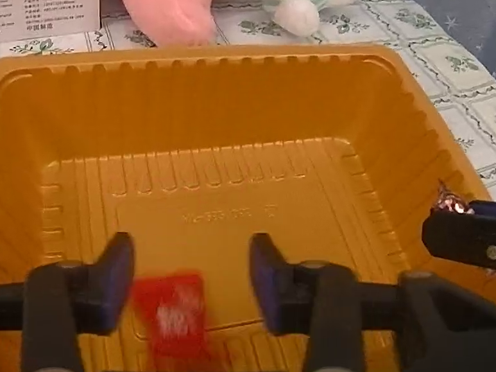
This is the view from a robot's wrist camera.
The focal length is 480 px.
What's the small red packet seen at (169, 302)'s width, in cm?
I'd estimate 2.9cm.

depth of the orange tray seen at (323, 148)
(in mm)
Around 328mm.

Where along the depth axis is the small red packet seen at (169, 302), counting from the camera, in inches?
Close to 8.3in.

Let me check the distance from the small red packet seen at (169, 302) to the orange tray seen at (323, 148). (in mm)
Somewhere around 169mm.

